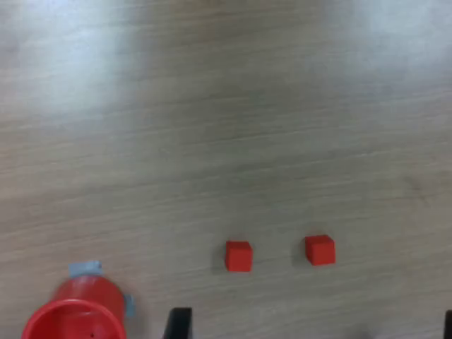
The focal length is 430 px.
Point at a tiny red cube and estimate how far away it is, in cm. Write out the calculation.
Location: (239, 251)
Edge pixels: (238, 271), (239, 241)
Size in pixels = √((239 - 238)² + (271 - 241)²) = 30 px
Actual size ≈ 3.2 cm
Distance from the camera = focal length × actual size / size in pixels = 430 × 3.2 / 30 = 45.9 cm
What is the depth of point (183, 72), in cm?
44.5
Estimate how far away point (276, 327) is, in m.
0.51
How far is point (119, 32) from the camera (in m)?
0.43
